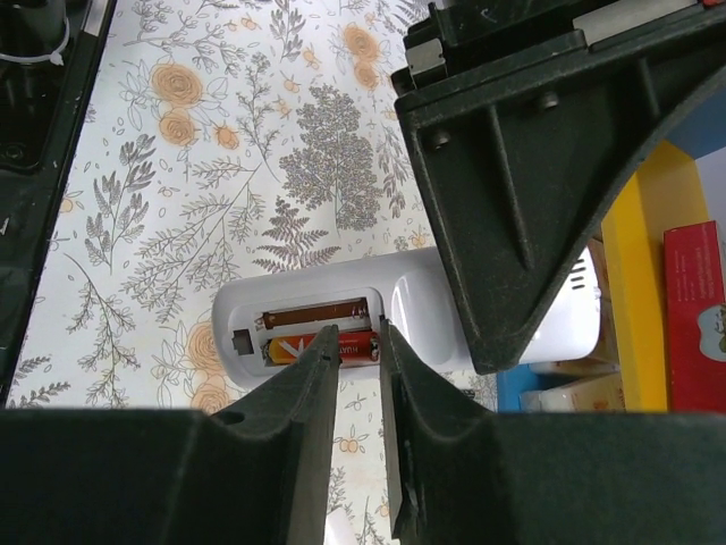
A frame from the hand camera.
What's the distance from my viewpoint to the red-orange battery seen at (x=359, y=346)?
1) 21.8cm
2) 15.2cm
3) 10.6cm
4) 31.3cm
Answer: 2)
